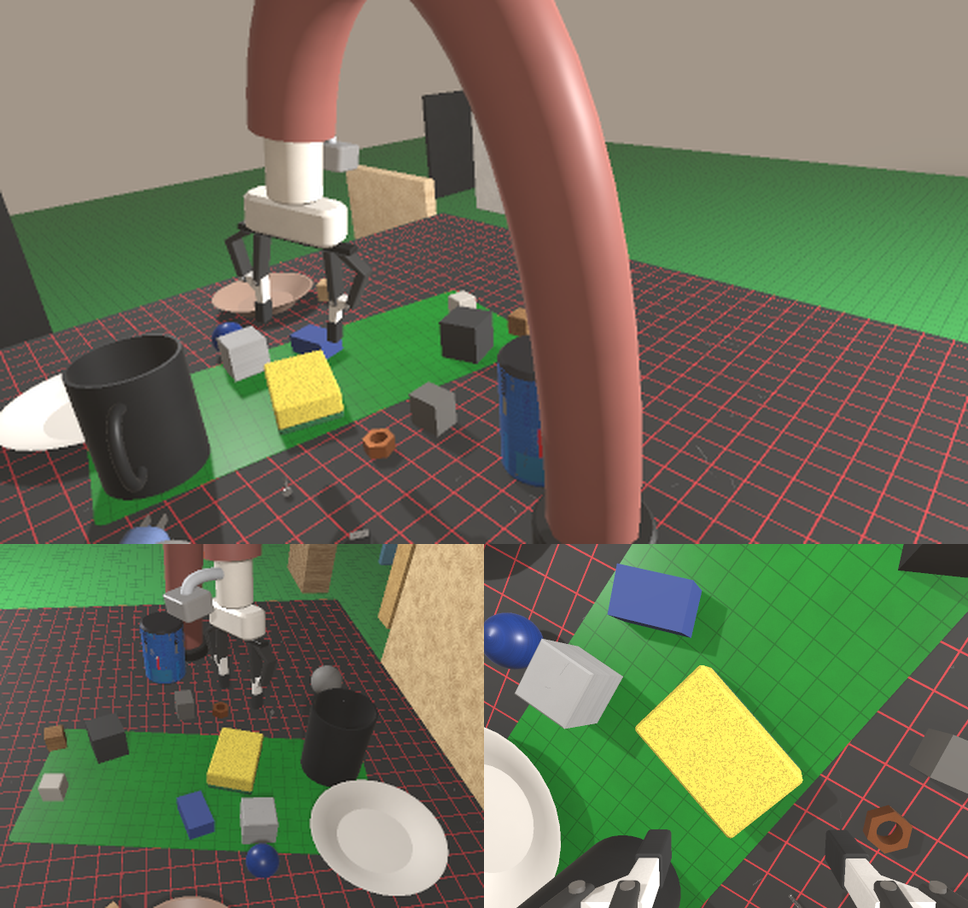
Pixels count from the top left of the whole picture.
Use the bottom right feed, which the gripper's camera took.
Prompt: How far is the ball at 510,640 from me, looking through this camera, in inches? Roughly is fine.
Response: 9 inches

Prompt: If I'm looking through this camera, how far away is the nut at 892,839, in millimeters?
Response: 227 millimeters

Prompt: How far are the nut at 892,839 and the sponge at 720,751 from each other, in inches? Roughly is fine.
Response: 5 inches

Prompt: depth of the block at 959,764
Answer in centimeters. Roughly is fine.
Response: 19 centimeters

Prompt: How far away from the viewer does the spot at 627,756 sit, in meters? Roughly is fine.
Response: 0.26 meters

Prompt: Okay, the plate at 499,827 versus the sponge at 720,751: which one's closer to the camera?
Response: the sponge

